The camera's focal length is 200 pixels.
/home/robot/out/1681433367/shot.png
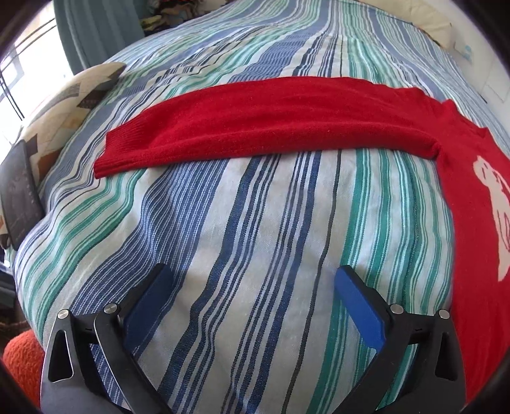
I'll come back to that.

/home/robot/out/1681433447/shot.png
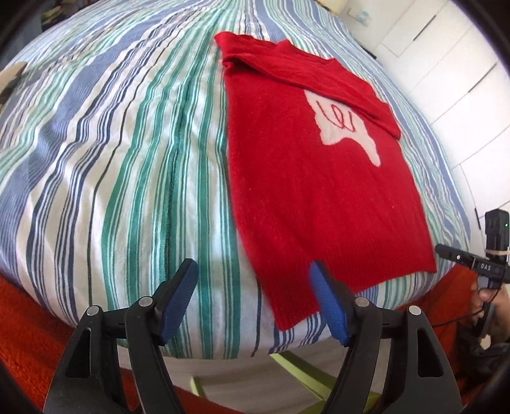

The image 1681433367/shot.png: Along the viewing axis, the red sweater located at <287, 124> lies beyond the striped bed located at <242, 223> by 0.025 metres.
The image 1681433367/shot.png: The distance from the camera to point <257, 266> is 0.093 metres.
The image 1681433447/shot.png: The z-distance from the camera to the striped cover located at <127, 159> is 0.125 metres.
